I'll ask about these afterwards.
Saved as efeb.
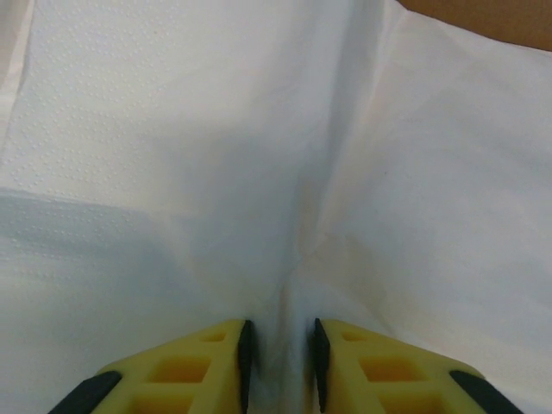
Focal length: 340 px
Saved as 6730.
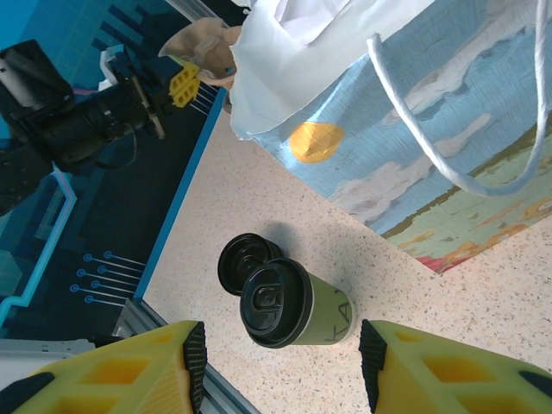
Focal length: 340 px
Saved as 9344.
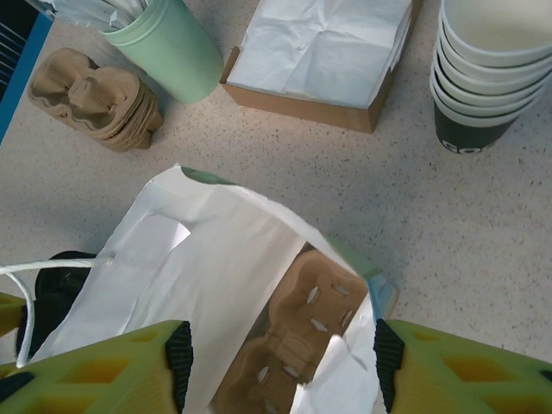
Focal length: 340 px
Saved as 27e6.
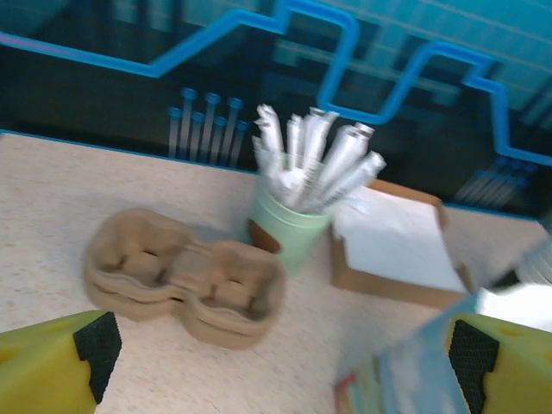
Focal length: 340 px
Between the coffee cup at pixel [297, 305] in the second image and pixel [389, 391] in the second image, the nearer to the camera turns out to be pixel [389, 391] in the second image.
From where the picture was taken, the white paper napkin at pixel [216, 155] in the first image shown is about 9.2 cm away.
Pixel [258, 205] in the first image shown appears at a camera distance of 9.0 cm.
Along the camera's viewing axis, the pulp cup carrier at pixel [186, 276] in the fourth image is 35.5 cm out.
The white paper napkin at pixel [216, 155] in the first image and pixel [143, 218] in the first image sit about 2.6 cm from each other.
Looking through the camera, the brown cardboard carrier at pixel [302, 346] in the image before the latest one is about 34.6 cm away.
